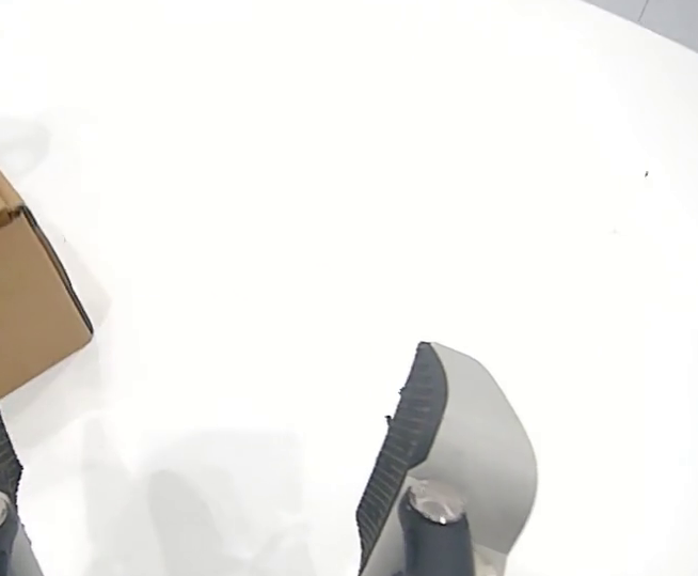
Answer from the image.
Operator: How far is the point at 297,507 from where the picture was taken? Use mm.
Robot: The depth is 182 mm.
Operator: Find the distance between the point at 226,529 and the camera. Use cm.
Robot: About 17.2 cm from the camera.
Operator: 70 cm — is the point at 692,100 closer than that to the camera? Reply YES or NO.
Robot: YES
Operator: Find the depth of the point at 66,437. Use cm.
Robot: 17.5 cm.
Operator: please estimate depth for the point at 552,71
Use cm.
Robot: 31.8 cm.
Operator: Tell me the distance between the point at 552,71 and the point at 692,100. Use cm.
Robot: The distance is about 7.4 cm.
